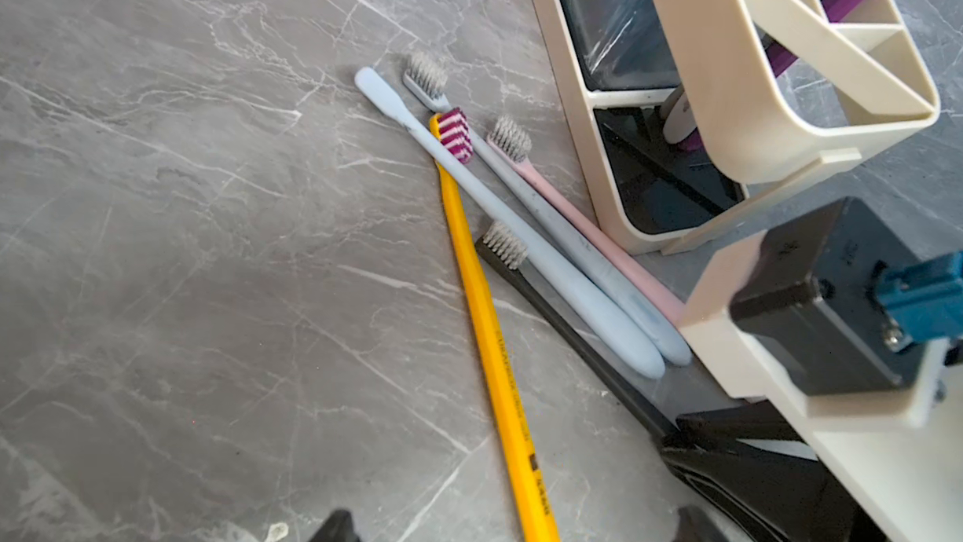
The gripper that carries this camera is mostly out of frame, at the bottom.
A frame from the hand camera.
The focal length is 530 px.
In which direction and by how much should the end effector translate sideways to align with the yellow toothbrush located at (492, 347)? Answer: From here, 1.2 cm to the left.
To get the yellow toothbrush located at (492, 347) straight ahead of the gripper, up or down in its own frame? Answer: Go down.
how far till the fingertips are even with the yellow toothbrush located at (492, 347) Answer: The yellow toothbrush located at (492, 347): 11.4 cm.
